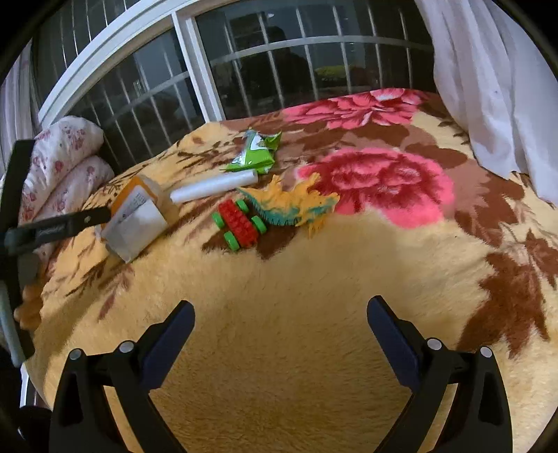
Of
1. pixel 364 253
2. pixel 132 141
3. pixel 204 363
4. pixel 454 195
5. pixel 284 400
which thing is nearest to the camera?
pixel 284 400

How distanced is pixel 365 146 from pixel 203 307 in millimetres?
306

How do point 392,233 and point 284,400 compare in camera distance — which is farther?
point 392,233

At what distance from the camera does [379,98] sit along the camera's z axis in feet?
1.340

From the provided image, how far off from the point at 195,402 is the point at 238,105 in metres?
0.731

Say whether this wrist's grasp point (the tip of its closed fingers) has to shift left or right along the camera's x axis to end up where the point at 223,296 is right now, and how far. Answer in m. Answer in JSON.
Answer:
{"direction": "left", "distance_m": 0.048}

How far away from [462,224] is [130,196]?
38.4cm

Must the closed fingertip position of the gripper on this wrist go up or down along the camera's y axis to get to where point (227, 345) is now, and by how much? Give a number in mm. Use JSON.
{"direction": "down", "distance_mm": 30}

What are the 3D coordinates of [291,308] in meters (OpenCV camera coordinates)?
(0.007, 0.046, 0.141)

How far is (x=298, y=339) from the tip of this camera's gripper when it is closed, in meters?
0.026

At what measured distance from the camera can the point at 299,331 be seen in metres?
0.124

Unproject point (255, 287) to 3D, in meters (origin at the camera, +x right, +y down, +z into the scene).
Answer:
(-0.021, 0.036, 0.167)

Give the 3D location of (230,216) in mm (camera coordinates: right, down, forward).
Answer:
(-50, -25, 209)

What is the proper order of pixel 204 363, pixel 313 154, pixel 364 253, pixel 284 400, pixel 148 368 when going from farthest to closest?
pixel 313 154, pixel 364 253, pixel 204 363, pixel 284 400, pixel 148 368

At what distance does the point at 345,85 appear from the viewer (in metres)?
0.509

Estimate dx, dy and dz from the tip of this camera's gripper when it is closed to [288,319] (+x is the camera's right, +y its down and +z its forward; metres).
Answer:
(0.004, 0.014, 0.005)

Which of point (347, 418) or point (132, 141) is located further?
point (132, 141)

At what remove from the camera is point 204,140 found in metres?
0.475

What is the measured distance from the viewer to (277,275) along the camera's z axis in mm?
172

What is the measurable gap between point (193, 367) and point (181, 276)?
0.105 metres

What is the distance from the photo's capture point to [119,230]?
0.205 m

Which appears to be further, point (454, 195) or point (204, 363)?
point (454, 195)

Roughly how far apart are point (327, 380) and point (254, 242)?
5.58 inches

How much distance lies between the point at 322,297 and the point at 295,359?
5.0 cm

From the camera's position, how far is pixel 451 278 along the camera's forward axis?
0.389 feet

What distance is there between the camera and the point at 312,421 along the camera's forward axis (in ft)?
0.251

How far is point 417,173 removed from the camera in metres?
0.221
